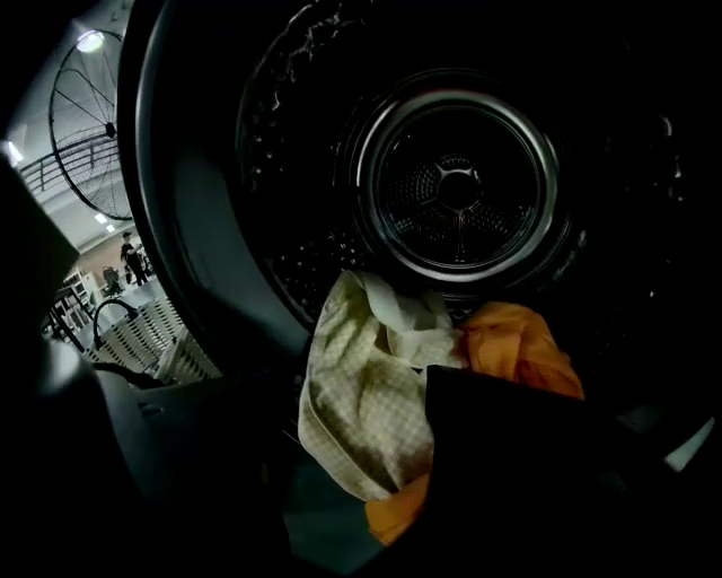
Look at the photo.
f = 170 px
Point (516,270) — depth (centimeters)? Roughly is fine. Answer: It's about 34 cm away.
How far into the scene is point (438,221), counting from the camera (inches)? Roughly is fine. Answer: The depth is 16 in.
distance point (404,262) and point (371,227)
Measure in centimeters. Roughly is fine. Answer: ~13 cm
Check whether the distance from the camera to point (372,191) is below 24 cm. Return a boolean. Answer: false
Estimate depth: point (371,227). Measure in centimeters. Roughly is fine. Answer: It's about 45 cm away.
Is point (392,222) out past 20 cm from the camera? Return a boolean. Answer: true
